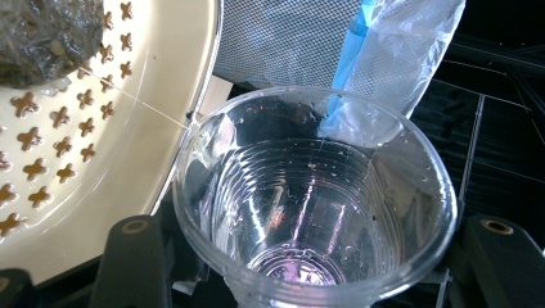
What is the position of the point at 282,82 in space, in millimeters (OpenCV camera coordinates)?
(12, -84, 329)

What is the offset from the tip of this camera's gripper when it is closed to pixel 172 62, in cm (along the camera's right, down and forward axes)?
(-5.3, -4.7, 1.2)

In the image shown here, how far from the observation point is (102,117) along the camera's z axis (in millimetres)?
113

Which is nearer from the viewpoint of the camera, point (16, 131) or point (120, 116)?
point (16, 131)

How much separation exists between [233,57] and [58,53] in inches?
10.17

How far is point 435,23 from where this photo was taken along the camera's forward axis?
236 mm

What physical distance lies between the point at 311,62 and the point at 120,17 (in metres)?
0.217

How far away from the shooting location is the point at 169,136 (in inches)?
5.00

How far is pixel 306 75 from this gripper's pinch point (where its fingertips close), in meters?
0.212

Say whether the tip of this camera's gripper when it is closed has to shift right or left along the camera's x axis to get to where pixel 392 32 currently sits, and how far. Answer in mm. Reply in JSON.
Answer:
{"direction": "right", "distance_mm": 97}

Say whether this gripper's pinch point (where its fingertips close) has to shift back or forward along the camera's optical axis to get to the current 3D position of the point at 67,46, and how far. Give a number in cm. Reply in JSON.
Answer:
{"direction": "back", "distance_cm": 2.6}

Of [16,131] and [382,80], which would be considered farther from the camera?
[382,80]

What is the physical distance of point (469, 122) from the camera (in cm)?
140.1

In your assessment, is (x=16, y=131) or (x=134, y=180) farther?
(x=134, y=180)

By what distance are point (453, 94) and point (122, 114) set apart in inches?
65.60

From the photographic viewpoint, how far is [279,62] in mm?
308

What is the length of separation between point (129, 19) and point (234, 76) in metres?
0.262

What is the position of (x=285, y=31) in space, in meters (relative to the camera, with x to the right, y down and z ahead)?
(0.014, -0.126, 0.286)

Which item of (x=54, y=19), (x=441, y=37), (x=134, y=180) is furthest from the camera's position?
(x=441, y=37)

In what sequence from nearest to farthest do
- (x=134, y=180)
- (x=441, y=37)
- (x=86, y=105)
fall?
(x=86, y=105) → (x=134, y=180) → (x=441, y=37)

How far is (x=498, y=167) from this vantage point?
1.350 m

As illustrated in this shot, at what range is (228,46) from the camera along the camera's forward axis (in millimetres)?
321

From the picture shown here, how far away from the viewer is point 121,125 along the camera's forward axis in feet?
0.402

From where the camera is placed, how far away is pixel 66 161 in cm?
10.5

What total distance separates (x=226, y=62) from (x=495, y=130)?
1.554m

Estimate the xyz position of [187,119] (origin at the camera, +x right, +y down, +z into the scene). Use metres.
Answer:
(-0.036, -0.014, 0.120)
